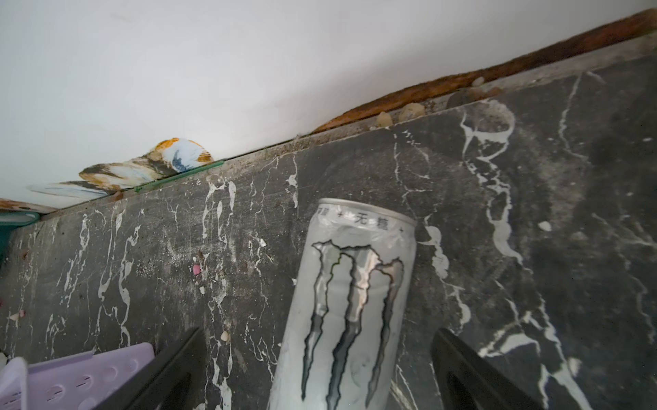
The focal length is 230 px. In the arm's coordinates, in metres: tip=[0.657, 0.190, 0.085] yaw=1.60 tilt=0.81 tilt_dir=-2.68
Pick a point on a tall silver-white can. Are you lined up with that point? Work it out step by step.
Tall silver-white can: pixel (340, 339)
Where the gripper would land if lowered vertically: (324, 335)
Gap right in the picture: about 0.007 m
Gap up in the picture: about 0.000 m
Picture right, in the arm's axes = (cos(yaw), sin(yaw)) = (cos(1.60), sin(1.60)) = (-0.029, 1.000)
Picture up, in the arm's axes = (-sin(yaw), cos(yaw)) = (-1.000, -0.029)
Move = gap right * picture right + gap up * picture up = 0.007 * (-0.029, 1.000) + 0.000 * (-1.000, -0.029) = (0.000, 0.007) m
Goal = tip + move = (0.657, 0.190) + (0.000, 0.007) = (0.657, 0.197) m
Distance to move = sqrt(0.000^2 + 0.007^2) = 0.007 m
Lined up (within 0.02 m)? 0.007 < 0.02, so yes
